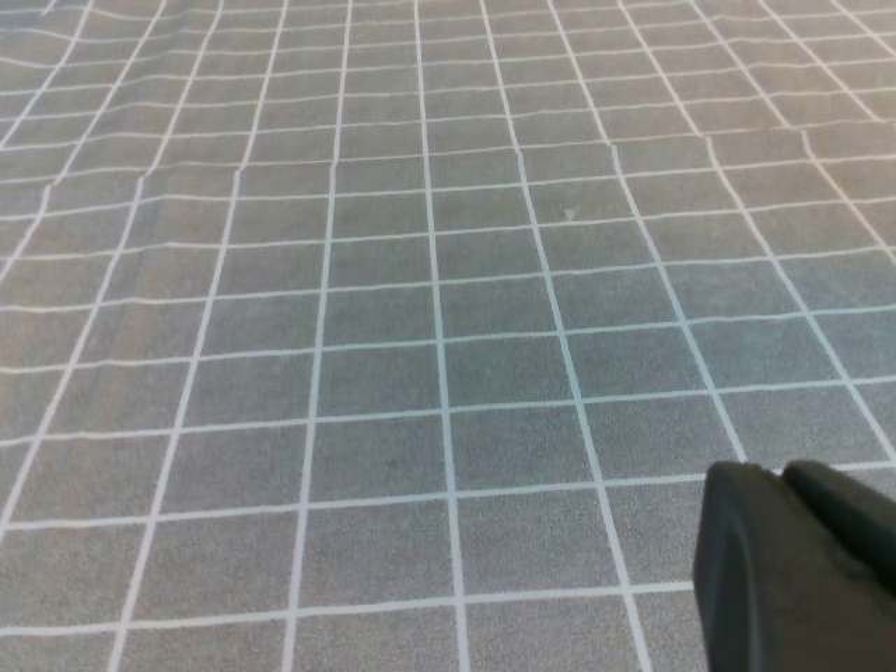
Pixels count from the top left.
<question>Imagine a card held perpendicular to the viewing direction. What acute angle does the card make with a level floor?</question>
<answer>roughly 50 deg</answer>
